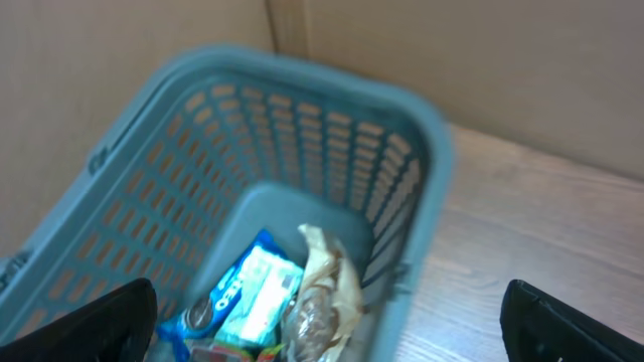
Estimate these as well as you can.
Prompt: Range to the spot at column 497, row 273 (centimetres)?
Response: 49.7 cm

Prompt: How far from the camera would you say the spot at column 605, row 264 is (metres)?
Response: 0.492 m

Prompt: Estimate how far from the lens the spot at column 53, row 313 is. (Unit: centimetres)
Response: 29.6 cm

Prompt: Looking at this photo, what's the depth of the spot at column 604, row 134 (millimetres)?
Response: 514 mm

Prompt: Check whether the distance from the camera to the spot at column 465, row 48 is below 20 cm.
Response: No

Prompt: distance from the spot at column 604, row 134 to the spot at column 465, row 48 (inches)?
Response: 10.3 in

